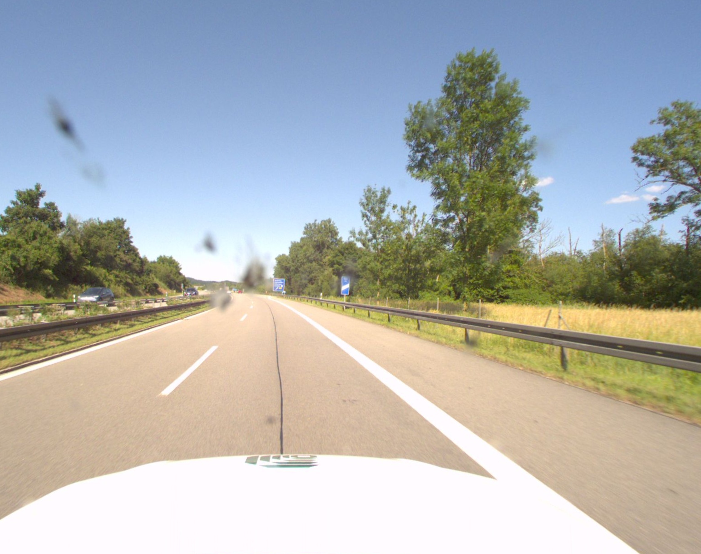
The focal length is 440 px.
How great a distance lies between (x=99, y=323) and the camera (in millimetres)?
14813

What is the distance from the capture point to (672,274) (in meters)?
56.1

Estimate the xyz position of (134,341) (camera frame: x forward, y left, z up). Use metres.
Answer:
(13.12, 6.99, -2.05)

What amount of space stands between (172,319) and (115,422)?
63.2ft

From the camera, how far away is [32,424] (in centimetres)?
458

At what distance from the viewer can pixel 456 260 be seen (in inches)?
1125

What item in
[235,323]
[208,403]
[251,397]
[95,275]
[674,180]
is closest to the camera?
[208,403]

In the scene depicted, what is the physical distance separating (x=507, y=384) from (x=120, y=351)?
9.19 m

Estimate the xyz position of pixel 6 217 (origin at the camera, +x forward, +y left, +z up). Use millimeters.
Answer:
(50466, 44647, 7713)

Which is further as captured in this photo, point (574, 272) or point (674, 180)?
point (574, 272)

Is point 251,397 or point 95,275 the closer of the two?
point 251,397

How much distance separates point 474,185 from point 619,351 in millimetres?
20020

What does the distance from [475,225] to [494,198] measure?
76.7 inches

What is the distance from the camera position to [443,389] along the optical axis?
6721mm

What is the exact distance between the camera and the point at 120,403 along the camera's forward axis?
561 cm

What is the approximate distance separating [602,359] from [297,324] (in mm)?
11431

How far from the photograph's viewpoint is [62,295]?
44651mm

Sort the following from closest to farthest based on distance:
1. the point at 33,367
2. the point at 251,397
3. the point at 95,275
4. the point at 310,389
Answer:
the point at 251,397 → the point at 310,389 → the point at 33,367 → the point at 95,275

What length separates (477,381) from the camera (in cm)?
733

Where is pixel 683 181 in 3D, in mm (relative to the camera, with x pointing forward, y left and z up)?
(40925, -26001, 7501)

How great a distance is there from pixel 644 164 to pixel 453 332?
3363cm

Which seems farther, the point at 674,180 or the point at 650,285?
the point at 650,285

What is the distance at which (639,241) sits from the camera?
67133 mm
